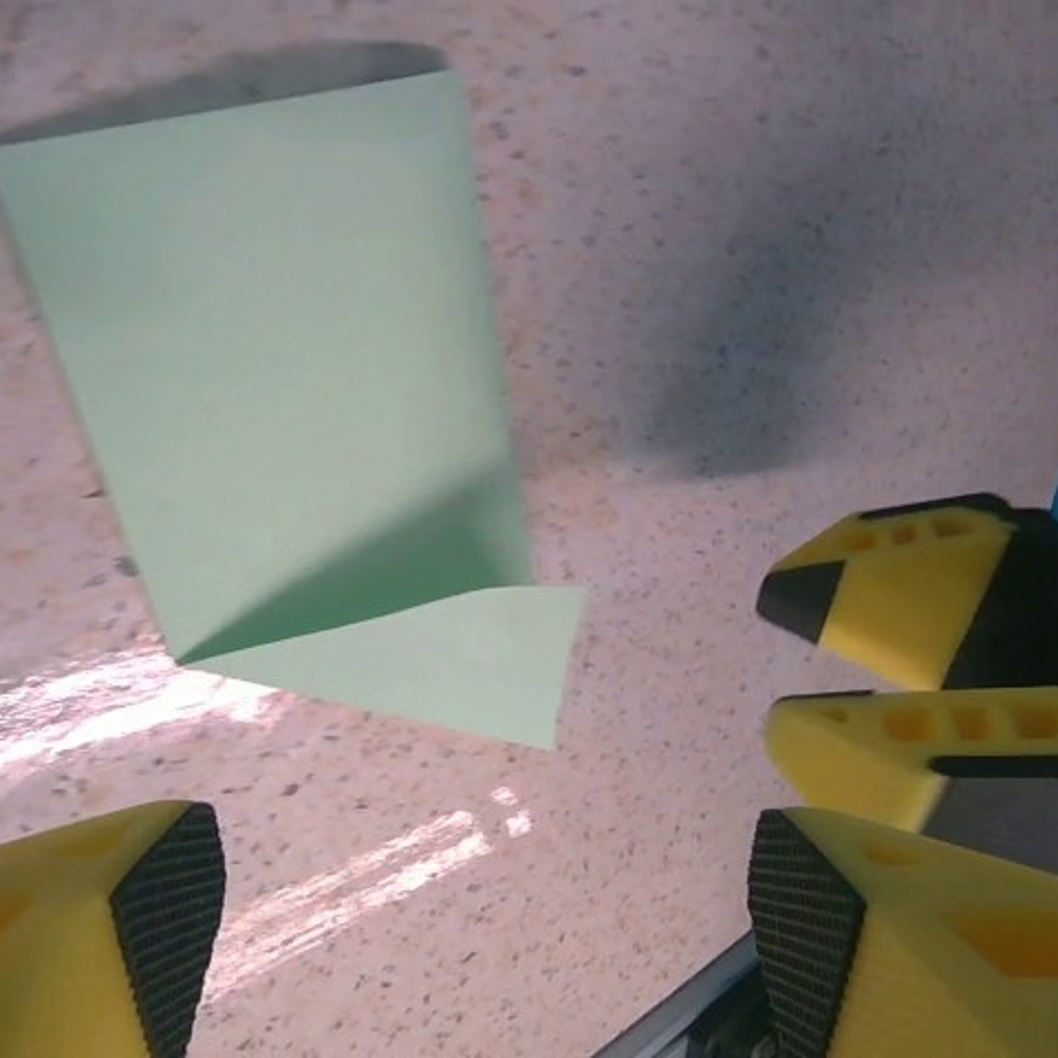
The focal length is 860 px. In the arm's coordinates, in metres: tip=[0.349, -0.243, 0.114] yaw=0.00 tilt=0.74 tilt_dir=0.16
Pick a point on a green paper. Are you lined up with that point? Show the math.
Green paper: pixel (261, 276)
Going straight down, the gripper lands at: (133, 560)
Gap right in the image ~ 0.032 m
Gap up in the image ~ 0.052 m
Image right, in the arm's axes = (cos(yaw), sin(yaw)) = (cos(0.00), sin(0.00)) = (1.000, 0.000)
Image up, in the arm's axes = (-sin(yaw), cos(yaw)) = (0.000, 1.000)
Move = gap right * image right + gap up * image up = 0.032 * (1.000, 0.000) + 0.052 * (0.000, 1.000) = (0.032, 0.052) m
Target = tip + move = (0.349, -0.243) + (0.032, 0.052) = (0.381, -0.191) m
Distance to move = sqrt(0.032**2 + 0.052**2) = 0.061 m
Lined up (within 0.02 m)? 0.061 >= 0.02, so no
